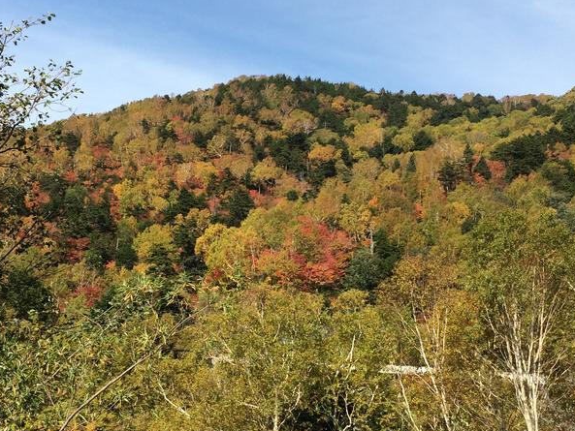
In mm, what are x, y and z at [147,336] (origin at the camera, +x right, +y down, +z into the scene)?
(-1478, 1275, 5771)

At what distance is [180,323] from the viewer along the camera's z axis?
5.85 meters

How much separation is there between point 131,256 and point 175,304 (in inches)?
2608

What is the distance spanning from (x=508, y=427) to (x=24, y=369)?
15.0 meters

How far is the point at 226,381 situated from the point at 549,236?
11332 mm

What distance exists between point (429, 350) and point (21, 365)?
62.1ft

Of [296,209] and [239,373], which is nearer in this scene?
[239,373]

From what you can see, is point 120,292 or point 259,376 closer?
point 120,292

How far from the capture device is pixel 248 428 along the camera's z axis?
15.9 metres

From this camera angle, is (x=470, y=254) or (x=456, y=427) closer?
(x=456, y=427)

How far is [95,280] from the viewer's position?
201 ft

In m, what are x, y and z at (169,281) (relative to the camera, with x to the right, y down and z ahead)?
(-1.33, 0.74, 6.12)

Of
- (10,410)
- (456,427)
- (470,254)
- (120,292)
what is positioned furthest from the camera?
(470,254)

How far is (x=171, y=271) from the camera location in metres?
8.26

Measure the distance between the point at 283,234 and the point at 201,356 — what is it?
41.3 metres

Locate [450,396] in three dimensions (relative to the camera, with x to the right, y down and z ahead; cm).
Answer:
(503, 566, 1795)

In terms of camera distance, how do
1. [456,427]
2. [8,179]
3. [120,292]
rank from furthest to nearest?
1. [456,427]
2. [8,179]
3. [120,292]

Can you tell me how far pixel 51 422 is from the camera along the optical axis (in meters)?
5.38

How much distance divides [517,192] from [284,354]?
66.5 m

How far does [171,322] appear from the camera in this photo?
260 inches

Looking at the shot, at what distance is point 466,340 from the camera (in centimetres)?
2109

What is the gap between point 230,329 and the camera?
59.4 feet

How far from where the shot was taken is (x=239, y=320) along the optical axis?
59.9ft
